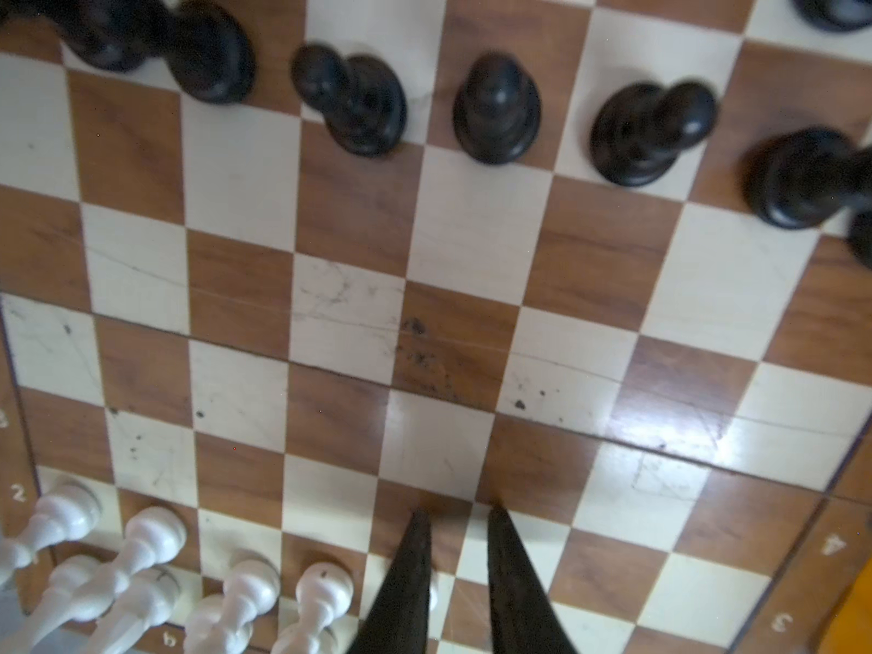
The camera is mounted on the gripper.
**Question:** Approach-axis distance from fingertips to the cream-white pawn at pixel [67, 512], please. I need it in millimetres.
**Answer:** 10mm

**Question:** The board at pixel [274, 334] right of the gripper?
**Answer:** No

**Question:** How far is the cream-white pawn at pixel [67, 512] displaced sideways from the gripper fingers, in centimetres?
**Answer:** Left by 11.1cm

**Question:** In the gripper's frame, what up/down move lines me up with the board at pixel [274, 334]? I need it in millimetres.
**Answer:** Up by 46mm

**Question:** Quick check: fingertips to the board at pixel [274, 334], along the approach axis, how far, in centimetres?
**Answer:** 1.6cm

